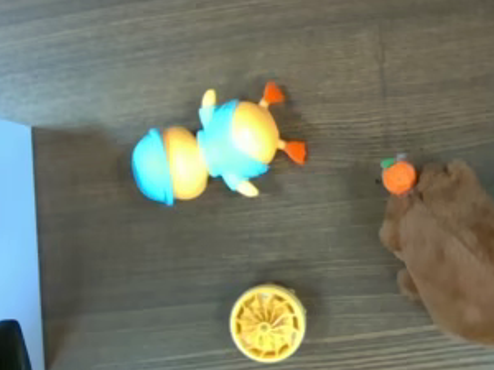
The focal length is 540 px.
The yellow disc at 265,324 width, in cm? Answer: 5.1 centimeters wide.
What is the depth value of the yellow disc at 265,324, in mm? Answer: 359 millimeters, roughly.
